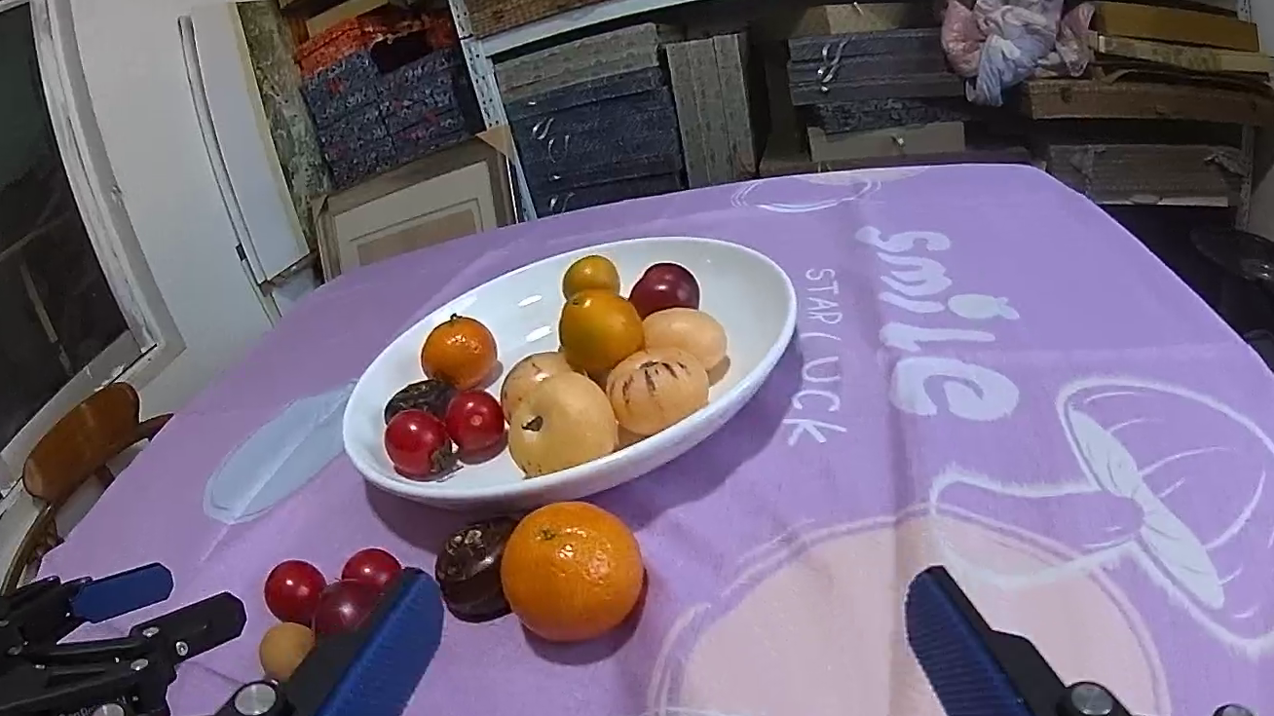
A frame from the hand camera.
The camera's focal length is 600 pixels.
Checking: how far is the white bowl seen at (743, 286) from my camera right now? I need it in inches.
~13.4in.
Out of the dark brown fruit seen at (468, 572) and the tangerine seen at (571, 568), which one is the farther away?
The dark brown fruit.
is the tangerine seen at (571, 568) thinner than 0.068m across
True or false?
True.
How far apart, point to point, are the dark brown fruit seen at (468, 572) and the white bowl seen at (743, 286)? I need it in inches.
~8.7in.
